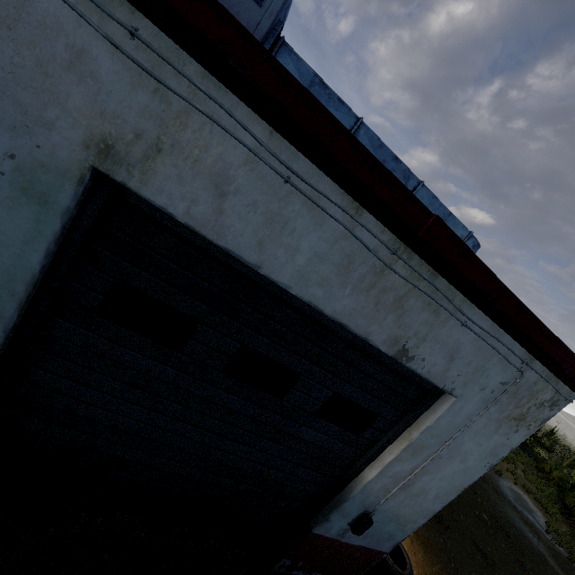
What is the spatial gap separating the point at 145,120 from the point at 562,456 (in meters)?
71.7

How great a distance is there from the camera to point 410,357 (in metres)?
2.61

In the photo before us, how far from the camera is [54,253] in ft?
6.22

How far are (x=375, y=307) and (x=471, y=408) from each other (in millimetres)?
1787

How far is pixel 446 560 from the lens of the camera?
6.40m

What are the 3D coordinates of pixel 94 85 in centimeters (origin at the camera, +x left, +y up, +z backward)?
(101, 106, -151)

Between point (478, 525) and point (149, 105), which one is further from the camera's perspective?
point (478, 525)

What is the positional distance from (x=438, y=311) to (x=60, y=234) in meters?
2.85

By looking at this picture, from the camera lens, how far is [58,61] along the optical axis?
1452mm

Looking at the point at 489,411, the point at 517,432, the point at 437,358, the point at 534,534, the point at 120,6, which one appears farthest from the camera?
the point at 534,534

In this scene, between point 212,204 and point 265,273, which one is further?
point 265,273

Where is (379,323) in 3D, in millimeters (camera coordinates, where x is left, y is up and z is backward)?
(-773, -305, -2412)

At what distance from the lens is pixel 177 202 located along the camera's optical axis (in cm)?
180

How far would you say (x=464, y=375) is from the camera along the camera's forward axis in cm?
282

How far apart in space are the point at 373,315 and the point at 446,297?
0.63 m

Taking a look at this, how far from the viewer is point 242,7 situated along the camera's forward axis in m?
2.19

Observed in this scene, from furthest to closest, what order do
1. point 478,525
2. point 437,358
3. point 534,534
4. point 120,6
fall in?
point 534,534 → point 478,525 → point 437,358 → point 120,6

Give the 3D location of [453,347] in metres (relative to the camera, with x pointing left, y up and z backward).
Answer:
(-1.53, -0.55, -2.65)

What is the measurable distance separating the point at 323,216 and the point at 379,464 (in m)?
2.87

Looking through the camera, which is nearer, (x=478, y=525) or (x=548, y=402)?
(x=548, y=402)

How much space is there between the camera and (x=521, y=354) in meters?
2.83

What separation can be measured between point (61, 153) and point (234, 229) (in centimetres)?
102

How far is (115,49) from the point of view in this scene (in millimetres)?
1469
